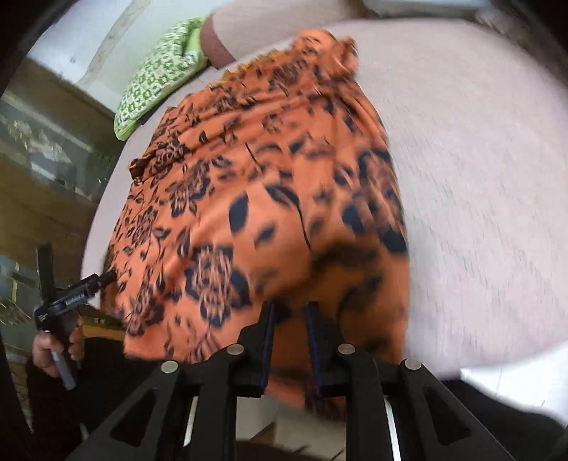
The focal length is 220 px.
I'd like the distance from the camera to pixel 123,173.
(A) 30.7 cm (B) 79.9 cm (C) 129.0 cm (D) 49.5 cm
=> (D) 49.5 cm
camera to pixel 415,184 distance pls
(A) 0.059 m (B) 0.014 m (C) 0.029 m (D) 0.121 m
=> (D) 0.121 m
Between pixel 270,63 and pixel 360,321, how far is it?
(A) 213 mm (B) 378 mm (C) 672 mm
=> (B) 378 mm
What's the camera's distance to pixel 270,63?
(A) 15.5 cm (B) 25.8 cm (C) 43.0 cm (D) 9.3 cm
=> (B) 25.8 cm
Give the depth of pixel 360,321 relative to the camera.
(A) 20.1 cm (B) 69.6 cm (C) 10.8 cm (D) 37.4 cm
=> (C) 10.8 cm
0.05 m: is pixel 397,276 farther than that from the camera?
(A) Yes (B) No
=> (A) Yes
